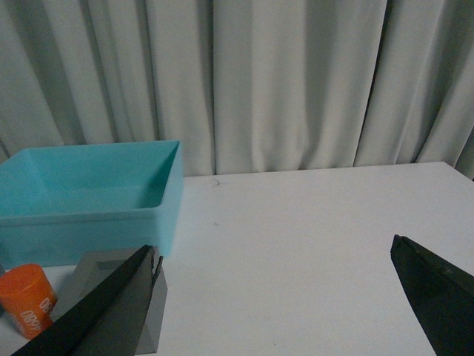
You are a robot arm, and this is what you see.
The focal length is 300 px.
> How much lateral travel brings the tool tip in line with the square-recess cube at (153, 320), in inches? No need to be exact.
4 in left
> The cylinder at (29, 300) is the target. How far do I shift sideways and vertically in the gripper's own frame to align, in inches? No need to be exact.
9 in left, 8 in down
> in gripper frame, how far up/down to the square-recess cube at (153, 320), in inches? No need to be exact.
9 in down
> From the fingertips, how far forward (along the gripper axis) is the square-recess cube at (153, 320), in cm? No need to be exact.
Approximately 14 cm
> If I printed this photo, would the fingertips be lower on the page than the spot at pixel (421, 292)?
No
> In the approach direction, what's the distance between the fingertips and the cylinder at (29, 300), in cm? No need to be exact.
Approximately 14 cm
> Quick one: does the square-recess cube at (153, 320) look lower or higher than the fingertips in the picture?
Lower
